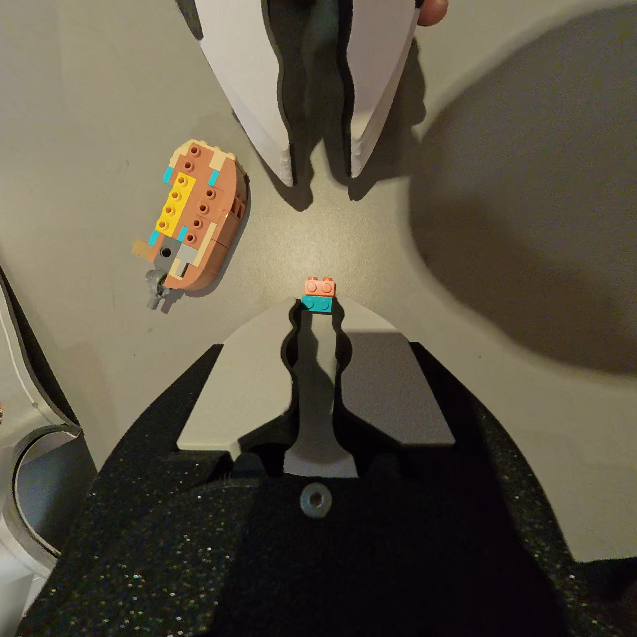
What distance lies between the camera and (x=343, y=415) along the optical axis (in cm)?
7.1

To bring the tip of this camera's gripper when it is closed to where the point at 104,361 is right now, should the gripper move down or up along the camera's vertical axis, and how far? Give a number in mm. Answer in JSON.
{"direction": "down", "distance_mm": 35}

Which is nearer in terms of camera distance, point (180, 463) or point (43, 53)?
point (180, 463)

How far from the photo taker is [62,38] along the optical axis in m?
0.157

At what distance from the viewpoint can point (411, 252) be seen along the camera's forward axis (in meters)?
0.146

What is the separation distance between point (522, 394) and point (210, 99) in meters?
0.238

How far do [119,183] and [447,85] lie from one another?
0.192 meters

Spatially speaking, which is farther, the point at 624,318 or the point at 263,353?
the point at 624,318

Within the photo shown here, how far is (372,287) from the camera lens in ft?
0.485

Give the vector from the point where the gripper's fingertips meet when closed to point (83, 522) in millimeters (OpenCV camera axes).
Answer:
(-43, 48, -94)

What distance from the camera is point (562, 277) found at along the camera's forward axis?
140 millimetres

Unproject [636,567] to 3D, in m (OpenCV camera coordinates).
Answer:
(0.167, 0.131, 0.140)

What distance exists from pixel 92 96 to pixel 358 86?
164mm

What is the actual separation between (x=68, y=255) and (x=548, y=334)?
0.276m

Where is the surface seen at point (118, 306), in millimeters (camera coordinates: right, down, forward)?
(-118, -7, 158)

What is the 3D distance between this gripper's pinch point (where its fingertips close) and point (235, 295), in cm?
4.8

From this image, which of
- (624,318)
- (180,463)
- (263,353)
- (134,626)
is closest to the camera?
(134,626)

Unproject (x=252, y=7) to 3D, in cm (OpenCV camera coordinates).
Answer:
(-2.1, -9.9, 8.5)

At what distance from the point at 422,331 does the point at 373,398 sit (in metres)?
0.084

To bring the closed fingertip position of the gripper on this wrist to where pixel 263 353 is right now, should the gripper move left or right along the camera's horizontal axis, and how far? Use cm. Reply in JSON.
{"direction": "left", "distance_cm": 1.8}

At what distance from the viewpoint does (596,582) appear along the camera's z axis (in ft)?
0.464

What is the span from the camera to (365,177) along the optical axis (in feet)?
0.481

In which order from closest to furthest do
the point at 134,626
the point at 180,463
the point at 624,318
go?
the point at 134,626 < the point at 180,463 < the point at 624,318

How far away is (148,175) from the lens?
0.155 metres

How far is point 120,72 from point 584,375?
0.308 meters

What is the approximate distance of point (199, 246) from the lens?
136 millimetres

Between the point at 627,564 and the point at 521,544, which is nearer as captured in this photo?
the point at 521,544
